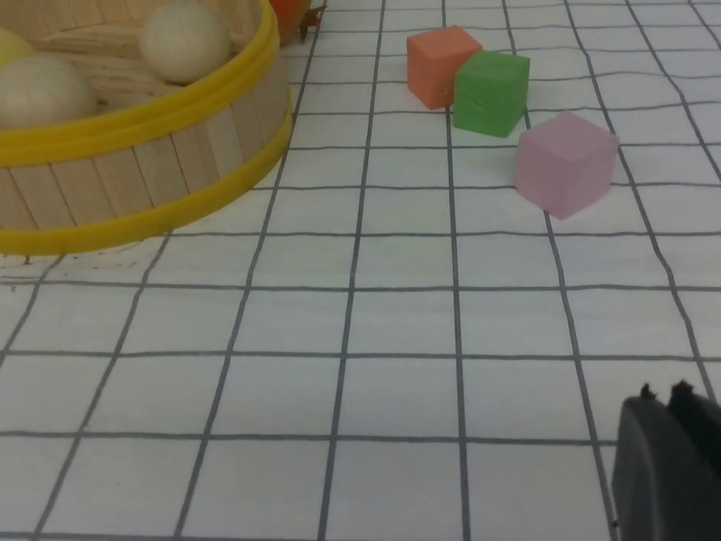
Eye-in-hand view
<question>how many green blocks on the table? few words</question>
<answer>just one</answer>
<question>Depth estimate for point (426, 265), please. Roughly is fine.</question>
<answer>Roughly 318 millimetres.</answer>
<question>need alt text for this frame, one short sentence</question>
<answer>A yellow-rimmed wooden container and some colored blocks on a white surface with a dark grid.</answer>
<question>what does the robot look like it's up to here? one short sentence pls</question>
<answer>It's probably about to pick up or move objects on the table, though nothing is being gripped in view.</answer>
